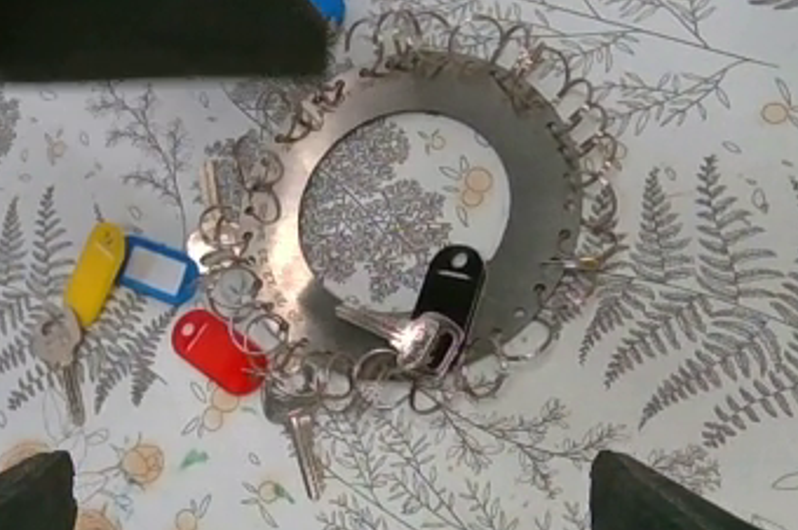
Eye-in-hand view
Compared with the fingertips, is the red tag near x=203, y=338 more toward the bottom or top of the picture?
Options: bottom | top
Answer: top
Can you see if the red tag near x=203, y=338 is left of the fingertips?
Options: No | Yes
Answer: Yes
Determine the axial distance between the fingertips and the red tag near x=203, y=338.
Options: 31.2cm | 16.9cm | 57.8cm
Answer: 16.9cm
